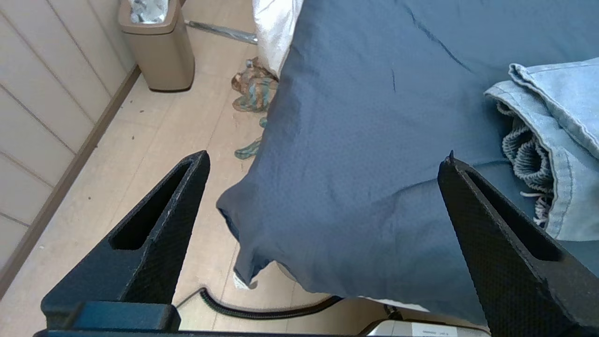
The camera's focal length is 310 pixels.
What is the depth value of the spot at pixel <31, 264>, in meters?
1.0 m

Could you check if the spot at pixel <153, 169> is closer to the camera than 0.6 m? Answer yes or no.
no

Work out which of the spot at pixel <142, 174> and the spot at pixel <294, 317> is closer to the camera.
the spot at pixel <294, 317>

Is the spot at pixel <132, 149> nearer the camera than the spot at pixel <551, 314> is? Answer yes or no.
no

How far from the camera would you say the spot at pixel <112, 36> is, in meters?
1.2 m

